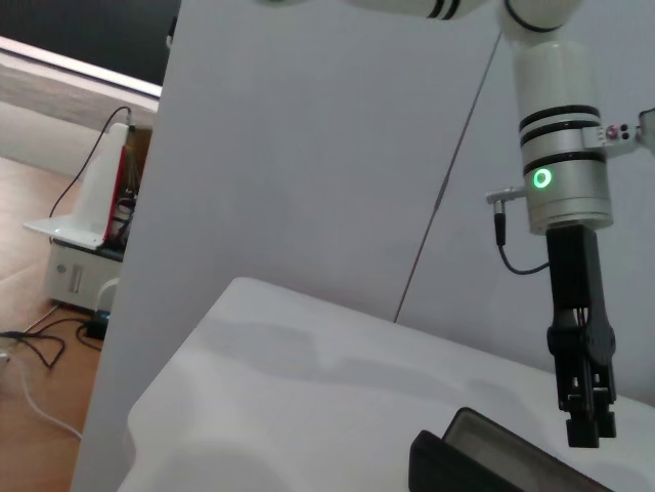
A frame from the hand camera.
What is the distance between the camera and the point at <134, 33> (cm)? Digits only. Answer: 483.2
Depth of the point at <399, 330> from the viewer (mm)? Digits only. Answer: 795
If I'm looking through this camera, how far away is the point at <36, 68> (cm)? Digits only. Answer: 509.2
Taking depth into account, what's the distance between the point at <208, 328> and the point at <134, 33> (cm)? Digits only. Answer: 477.6
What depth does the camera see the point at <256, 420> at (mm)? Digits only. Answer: 488
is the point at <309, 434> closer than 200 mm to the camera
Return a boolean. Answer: false
